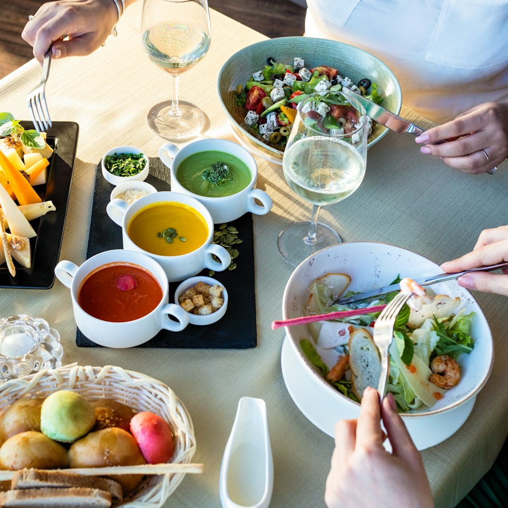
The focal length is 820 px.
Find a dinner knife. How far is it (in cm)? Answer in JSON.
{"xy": [389, 117], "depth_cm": 97.7}
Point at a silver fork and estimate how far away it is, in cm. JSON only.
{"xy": [387, 336], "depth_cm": 75.0}
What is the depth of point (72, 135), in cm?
101.6
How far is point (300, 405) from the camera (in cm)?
80.7
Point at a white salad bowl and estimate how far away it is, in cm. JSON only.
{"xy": [366, 278], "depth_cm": 88.7}
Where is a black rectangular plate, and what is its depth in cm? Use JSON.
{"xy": [231, 279], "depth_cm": 91.8}
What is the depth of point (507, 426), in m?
0.85
